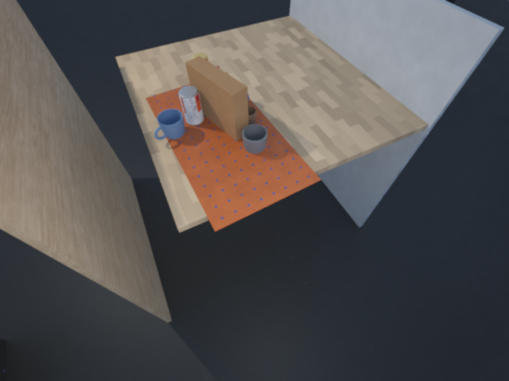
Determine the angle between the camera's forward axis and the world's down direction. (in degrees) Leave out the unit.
34
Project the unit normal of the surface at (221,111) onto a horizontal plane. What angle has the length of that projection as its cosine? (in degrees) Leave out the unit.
0
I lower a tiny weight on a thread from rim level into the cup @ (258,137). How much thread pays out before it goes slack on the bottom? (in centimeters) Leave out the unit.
5
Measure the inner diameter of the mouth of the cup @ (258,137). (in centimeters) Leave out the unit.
7
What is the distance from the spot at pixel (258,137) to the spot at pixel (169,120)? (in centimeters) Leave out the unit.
32
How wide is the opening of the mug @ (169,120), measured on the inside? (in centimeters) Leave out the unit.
8
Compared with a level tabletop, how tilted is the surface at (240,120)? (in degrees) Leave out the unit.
90
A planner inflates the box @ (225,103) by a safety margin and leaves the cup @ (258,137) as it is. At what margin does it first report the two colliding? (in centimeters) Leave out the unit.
2
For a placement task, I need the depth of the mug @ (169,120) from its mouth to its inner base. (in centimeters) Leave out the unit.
6
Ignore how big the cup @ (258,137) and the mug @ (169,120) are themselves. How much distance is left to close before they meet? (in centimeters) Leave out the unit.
21
